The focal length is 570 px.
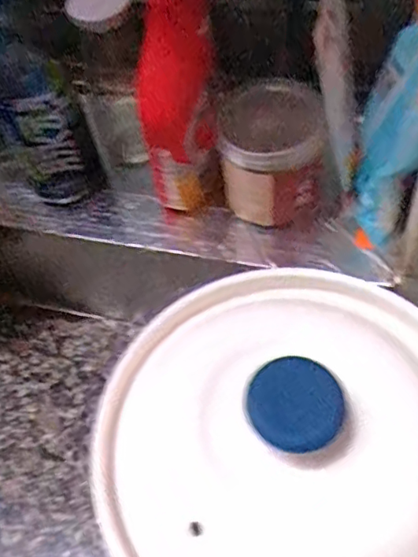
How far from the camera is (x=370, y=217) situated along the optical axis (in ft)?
1.44

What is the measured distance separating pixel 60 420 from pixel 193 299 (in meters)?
0.24

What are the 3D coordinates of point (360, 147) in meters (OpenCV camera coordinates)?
(0.118, -0.102, 0.445)

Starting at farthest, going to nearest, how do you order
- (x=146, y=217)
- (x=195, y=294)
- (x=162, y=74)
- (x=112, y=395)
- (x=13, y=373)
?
1. (x=13, y=373)
2. (x=146, y=217)
3. (x=162, y=74)
4. (x=195, y=294)
5. (x=112, y=395)

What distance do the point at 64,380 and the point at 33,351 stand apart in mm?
51

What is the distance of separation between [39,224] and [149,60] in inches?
8.03

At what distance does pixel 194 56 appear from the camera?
0.41 metres

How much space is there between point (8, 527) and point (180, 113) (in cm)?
36.6

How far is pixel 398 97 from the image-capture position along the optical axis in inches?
15.94

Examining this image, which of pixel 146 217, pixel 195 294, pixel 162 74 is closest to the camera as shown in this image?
pixel 195 294

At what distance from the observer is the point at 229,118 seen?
439 mm

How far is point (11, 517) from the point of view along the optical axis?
0.48 metres

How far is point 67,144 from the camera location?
47.4 cm

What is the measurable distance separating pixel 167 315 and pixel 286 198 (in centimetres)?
15.6

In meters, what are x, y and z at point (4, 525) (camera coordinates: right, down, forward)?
(-0.172, 0.207, 0.478)

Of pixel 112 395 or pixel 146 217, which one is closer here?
pixel 112 395

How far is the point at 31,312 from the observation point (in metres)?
0.60

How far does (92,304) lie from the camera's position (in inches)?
24.29

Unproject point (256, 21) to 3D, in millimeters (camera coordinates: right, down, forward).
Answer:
(35, -189, 413)

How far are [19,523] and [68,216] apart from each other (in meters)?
0.27

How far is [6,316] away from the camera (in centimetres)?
60.1

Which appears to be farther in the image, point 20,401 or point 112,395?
point 20,401

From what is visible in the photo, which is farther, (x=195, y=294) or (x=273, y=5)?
(x=273, y=5)
